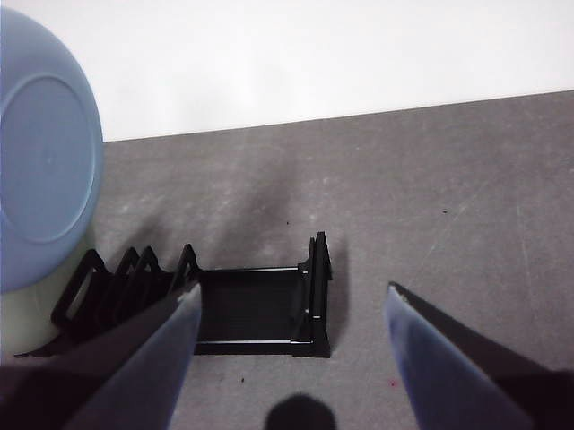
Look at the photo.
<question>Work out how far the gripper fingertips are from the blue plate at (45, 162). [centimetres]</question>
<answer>The blue plate at (45, 162) is located 26 cm from the end effector's fingertips.</answer>
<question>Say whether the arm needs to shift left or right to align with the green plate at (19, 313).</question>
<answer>Aligning the TCP with the green plate at (19, 313) requires a shift to the left.</answer>
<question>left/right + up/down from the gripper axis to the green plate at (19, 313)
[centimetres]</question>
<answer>To line the gripper up with the green plate at (19, 313) in its own frame, it should move 28 cm left and 17 cm down.</answer>
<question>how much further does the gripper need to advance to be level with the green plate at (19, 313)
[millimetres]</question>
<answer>To be level with the green plate at (19, 313), the gripper must still advance 229 mm.</answer>
